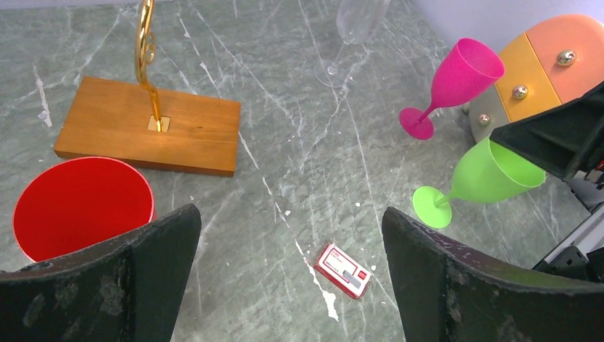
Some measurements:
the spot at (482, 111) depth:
58.7 cm
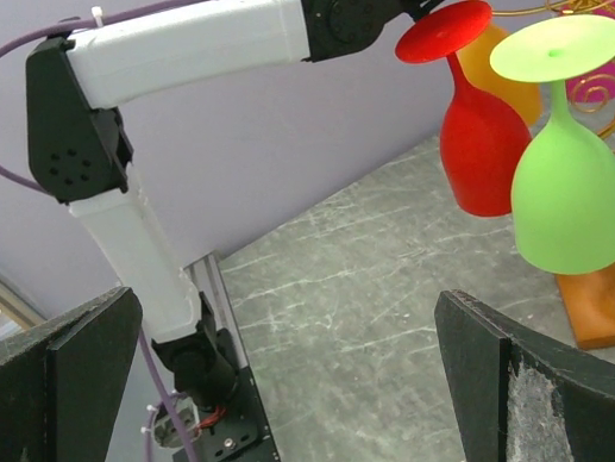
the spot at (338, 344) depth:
65.7 cm
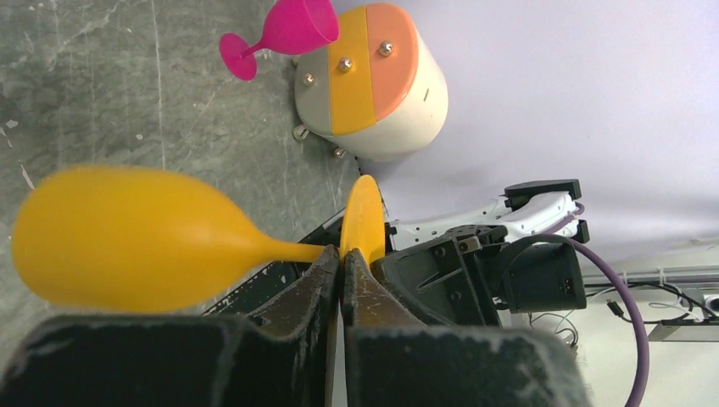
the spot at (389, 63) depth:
56.9 cm
